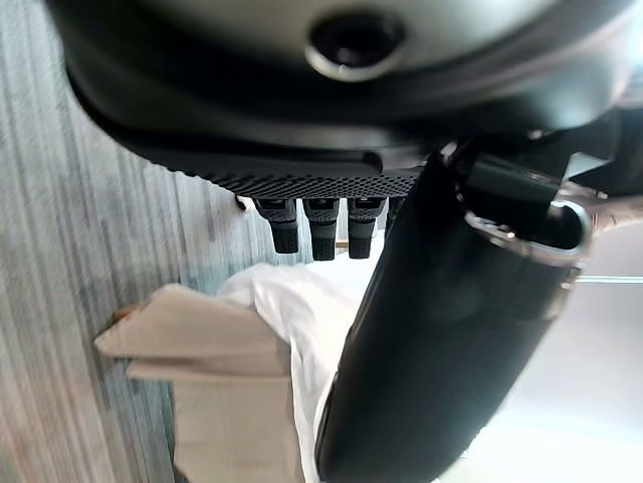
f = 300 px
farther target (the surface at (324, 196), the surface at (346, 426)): the surface at (324, 196)
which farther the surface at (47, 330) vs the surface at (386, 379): the surface at (47, 330)
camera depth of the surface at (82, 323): 27.2 inches
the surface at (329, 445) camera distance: 3.0 inches
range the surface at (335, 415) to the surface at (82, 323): 33.5 inches
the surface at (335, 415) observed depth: 2.9 inches
